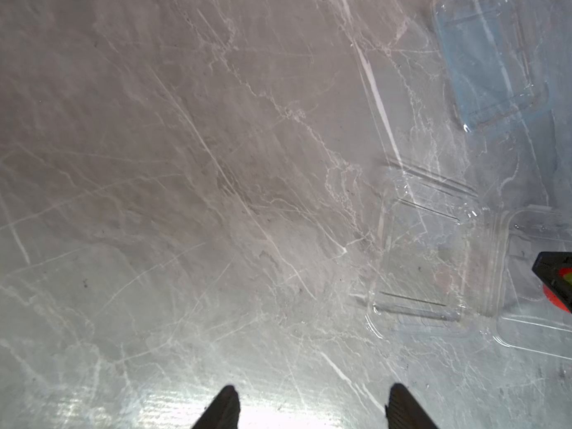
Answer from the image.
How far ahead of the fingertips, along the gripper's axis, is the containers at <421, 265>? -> 4.8 in
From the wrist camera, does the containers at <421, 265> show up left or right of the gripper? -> right
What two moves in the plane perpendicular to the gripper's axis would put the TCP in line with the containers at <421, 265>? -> right 3.2 in; down 0.9 in
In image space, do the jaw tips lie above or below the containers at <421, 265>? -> below
